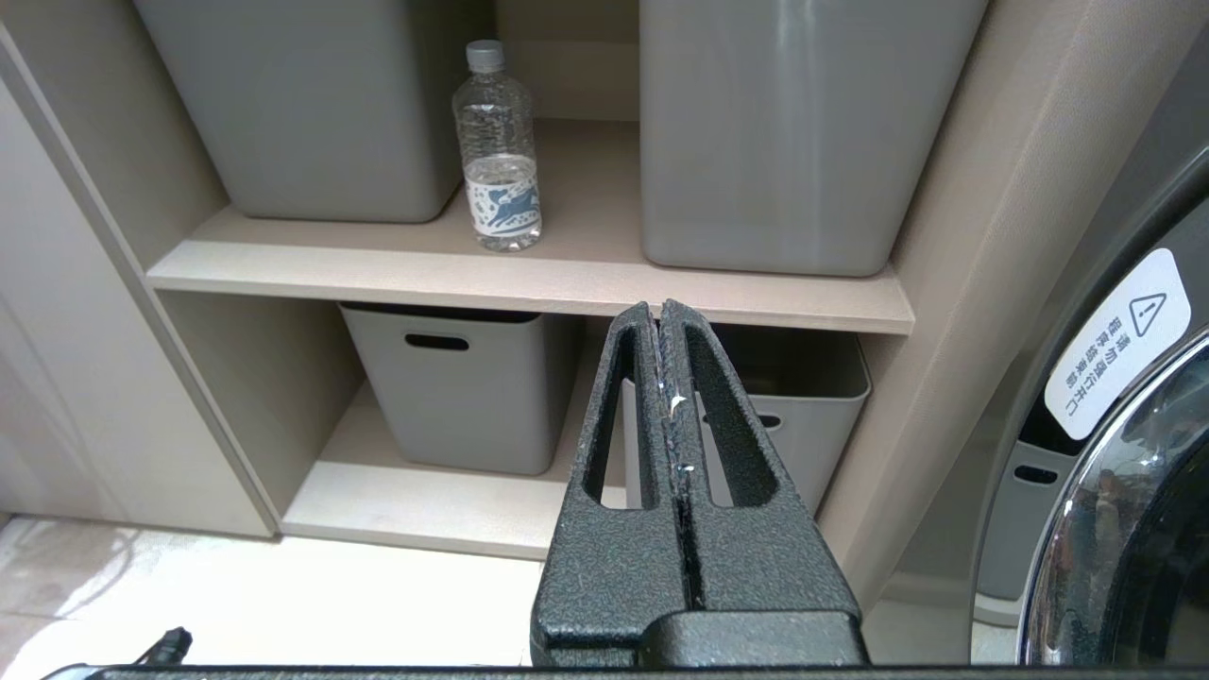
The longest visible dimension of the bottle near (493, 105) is nineteen centimetres.
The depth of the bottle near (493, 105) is fifty-two centimetres.
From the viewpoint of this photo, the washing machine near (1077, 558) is thirty centimetres away.
